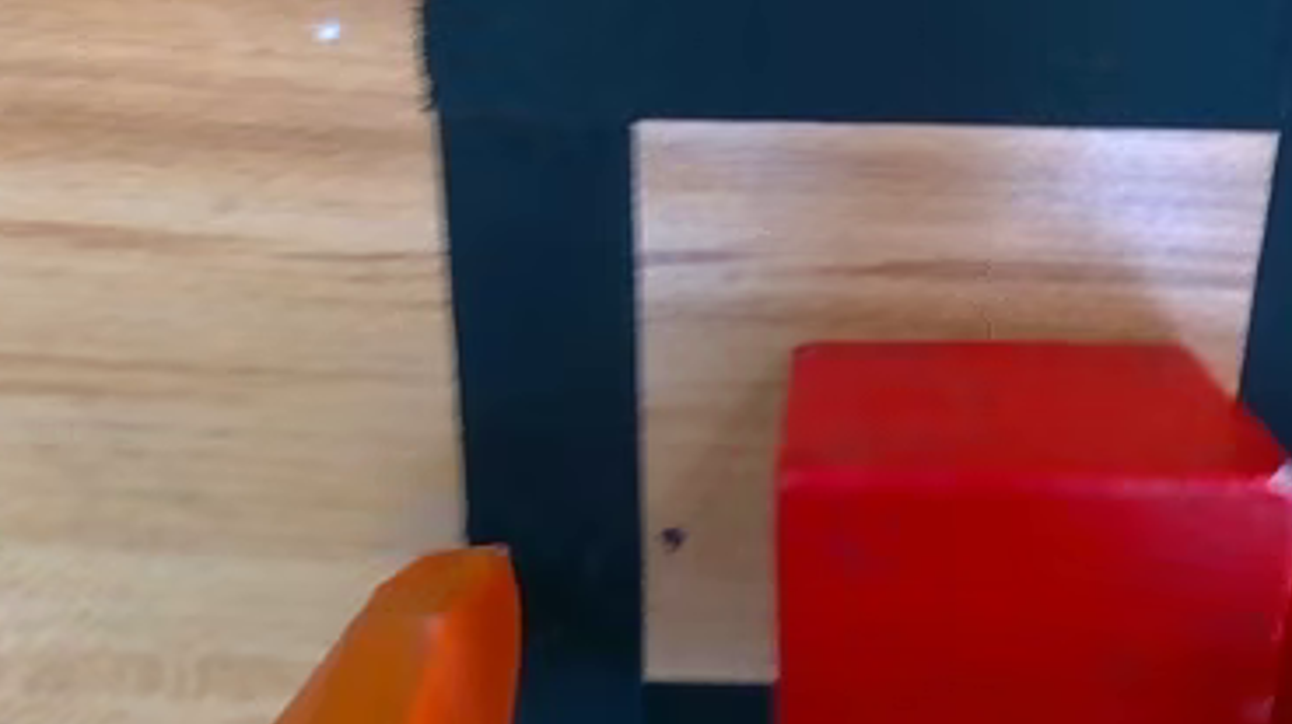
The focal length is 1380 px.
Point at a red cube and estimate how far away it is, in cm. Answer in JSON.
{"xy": [1041, 536], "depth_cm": 10.5}
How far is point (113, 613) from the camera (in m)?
0.159
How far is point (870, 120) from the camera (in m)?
0.134
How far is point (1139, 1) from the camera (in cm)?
12.8
